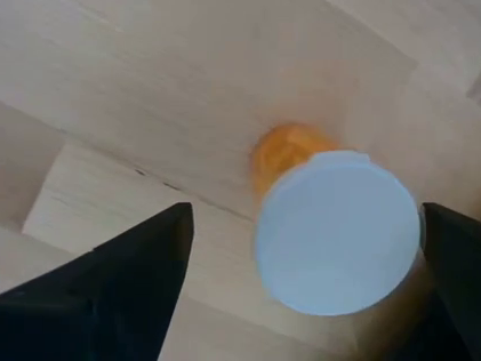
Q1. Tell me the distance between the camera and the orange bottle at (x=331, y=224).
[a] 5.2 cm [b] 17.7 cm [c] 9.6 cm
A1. [c] 9.6 cm

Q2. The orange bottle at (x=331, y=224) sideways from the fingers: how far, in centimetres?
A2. right 0.3 cm

